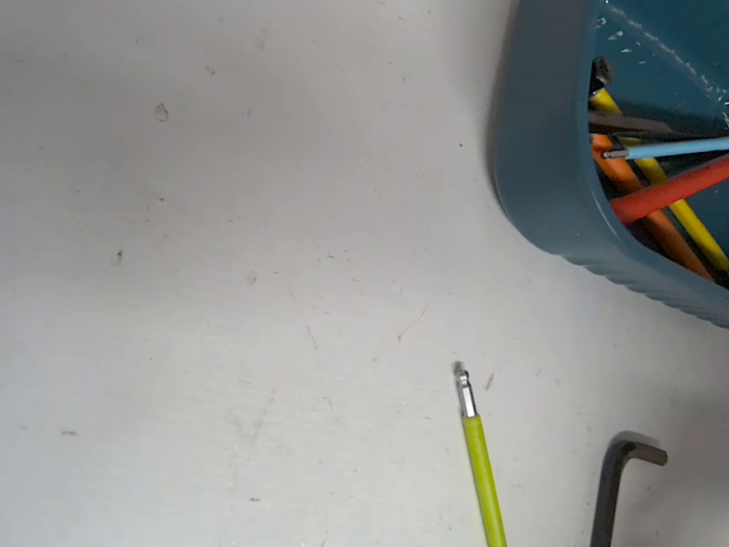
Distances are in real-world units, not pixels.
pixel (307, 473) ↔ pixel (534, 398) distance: 11.6 cm.
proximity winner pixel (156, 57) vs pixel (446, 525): Pixel (156, 57).
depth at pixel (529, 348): 26.3 cm.
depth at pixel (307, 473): 21.1 cm.
